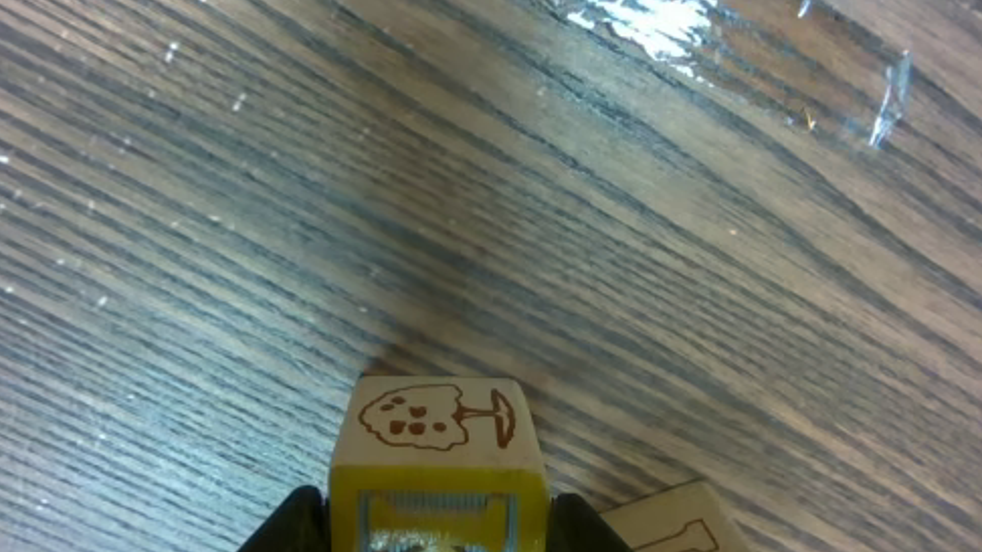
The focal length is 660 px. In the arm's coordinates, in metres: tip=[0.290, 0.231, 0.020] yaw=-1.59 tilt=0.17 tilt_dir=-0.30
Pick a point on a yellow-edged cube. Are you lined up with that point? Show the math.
Yellow-edged cube: at (441, 498)
Going straight down, the gripper lands at: (453, 525)
Gap right in the image ≈ -0.002 m
Gap up in the image ≈ 0.007 m
Image right, in the arm's axes = (cos(yaw), sin(yaw)) = (cos(-1.59), sin(-1.59)) = (-0.019, -1.000)
Image up, in the arm's axes = (-sin(yaw), cos(yaw)) = (1.000, -0.019)
Move = gap right × image right + gap up × image up = -0.002 × (-0.019, -1.000) + 0.007 × (1.000, -0.019) = (0.007, 0.002) m
Target = tip + move = (0.290, 0.231) + (0.007, 0.002) = (0.297, 0.233) m
Length of the move = √(0.007² + 0.002²) = 0.007 m
Lined up (within 0.02 m)? 0.007 < 0.02, so yes
